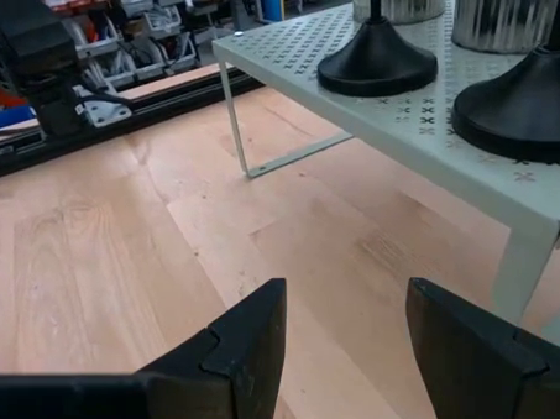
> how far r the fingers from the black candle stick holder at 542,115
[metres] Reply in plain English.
0.099 metres in a straight line.
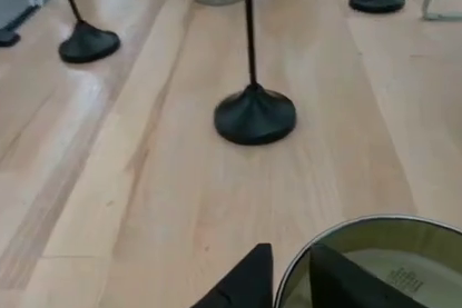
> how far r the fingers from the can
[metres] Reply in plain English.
0.050 metres in a straight line.
